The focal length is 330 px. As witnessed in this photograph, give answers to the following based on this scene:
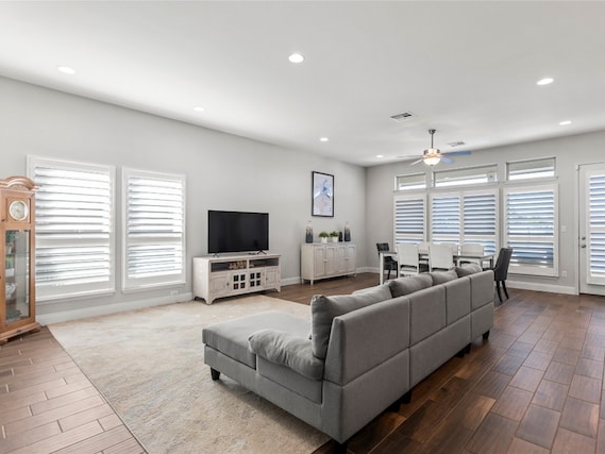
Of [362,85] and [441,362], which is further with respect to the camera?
[362,85]

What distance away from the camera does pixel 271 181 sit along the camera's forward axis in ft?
22.3

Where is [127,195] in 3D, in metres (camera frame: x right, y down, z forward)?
(-2.55, -0.46, 4.84)

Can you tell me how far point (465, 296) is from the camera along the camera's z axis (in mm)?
3029

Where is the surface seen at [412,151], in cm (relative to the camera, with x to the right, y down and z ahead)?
(243, -167, 718)

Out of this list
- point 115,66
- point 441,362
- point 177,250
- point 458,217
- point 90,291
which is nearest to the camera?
point 441,362

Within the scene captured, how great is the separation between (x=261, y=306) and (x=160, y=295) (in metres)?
1.60

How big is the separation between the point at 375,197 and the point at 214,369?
712cm

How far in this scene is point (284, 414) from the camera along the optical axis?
2.16 metres

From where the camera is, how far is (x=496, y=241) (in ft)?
21.9

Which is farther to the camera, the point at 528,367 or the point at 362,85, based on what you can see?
the point at 362,85

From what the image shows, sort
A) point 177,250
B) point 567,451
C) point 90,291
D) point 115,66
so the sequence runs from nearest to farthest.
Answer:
point 567,451, point 115,66, point 90,291, point 177,250

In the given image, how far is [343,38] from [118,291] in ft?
14.5

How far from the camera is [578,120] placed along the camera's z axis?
16.5 ft

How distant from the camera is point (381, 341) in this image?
1.97 meters

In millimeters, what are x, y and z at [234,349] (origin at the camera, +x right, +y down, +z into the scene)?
(-488, 881, 2372)

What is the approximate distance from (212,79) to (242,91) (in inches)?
17.7

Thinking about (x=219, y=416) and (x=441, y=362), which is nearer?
(x=219, y=416)

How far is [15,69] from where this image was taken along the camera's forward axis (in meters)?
3.72

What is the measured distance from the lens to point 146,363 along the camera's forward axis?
3017 millimetres

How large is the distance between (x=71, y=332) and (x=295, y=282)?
4.15 meters

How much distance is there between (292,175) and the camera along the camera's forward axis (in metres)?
7.23

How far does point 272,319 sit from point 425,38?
9.32ft
